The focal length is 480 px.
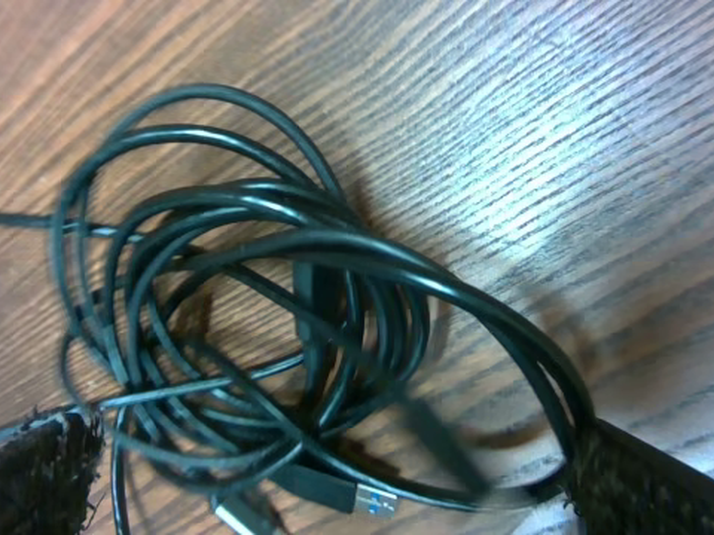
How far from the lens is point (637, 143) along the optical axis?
0.386 feet

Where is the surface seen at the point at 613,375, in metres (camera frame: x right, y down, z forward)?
(0.065, 0.027, 0.123)

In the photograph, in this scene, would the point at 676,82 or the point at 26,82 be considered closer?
the point at 676,82

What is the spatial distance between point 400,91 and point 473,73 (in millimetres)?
21

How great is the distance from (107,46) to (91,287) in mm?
96

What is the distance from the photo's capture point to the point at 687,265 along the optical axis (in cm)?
11.5

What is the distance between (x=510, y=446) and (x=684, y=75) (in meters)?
0.102

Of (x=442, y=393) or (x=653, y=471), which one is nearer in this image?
(x=653, y=471)

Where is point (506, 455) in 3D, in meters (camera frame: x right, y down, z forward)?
(0.041, 0.052, 0.135)

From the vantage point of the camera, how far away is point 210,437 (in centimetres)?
15.6

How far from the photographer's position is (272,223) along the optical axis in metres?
0.160

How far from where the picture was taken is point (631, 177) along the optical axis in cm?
11.9

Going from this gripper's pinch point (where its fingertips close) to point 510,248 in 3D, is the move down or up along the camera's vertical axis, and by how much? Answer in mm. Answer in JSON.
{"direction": "up", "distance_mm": 39}

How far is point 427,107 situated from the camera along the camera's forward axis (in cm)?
13.7

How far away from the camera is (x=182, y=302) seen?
0.177 meters

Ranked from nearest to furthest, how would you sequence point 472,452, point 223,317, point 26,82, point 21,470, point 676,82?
point 21,470 → point 676,82 → point 472,452 → point 223,317 → point 26,82

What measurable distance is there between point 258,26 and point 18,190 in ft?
0.465

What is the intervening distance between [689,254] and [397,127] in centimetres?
8.1

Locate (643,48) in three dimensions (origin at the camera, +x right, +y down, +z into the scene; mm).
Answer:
(68, -52, 116)

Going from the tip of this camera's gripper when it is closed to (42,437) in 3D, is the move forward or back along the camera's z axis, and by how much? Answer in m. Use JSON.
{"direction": "back", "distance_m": 0.018}

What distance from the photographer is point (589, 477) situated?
9.2 cm

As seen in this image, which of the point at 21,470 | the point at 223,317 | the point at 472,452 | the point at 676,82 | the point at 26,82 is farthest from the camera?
the point at 26,82

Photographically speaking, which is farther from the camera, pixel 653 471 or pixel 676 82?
pixel 676 82

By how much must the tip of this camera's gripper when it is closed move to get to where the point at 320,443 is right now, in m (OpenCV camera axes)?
(-0.008, 0.018, 0.047)

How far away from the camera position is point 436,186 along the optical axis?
13.8 centimetres

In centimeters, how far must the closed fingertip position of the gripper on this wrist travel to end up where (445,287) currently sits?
3.7

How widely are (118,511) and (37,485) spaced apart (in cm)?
14.7
